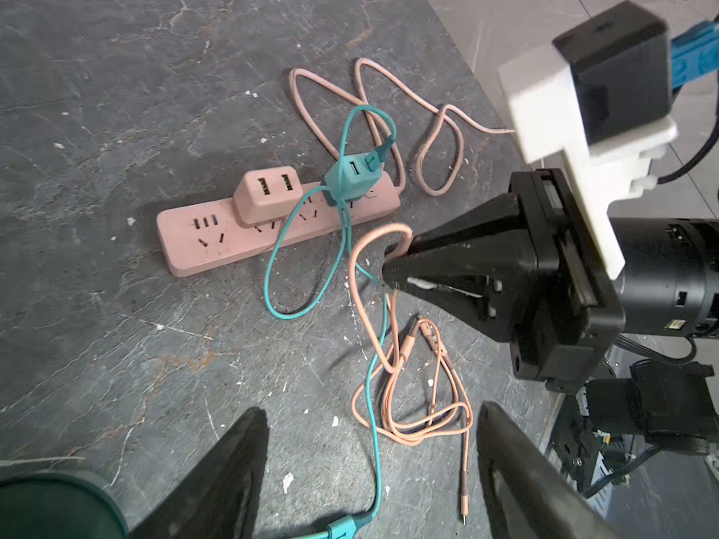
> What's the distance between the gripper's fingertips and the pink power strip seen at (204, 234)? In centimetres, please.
20.2 centimetres
